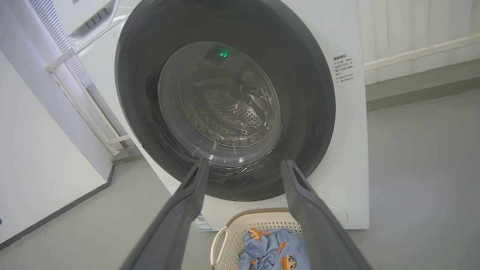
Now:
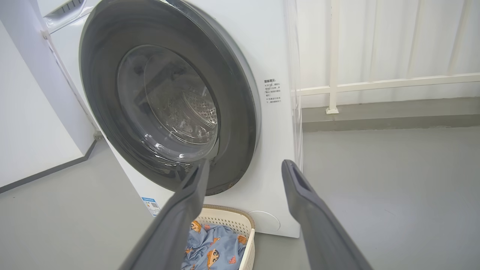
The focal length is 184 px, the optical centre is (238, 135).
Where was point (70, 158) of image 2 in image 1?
[94, 186]
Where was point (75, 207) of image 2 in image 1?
[111, 236]
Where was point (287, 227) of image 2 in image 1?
[355, 219]
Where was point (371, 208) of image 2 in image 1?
[433, 184]
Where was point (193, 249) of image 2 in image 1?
[258, 258]
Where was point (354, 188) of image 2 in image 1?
[406, 166]
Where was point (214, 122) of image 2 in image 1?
[267, 117]
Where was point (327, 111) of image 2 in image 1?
hidden
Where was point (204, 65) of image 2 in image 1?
[269, 51]
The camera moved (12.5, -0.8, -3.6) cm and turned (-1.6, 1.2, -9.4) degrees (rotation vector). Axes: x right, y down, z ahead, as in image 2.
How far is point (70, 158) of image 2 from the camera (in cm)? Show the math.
Match in image 1: (94, 186)
Lens distortion: too large to triangulate
Estimated depth ≈ 131.9 cm
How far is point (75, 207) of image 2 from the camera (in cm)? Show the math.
Match in image 1: (111, 236)
Lens distortion: too large to triangulate
Estimated depth ≈ 90.0 cm
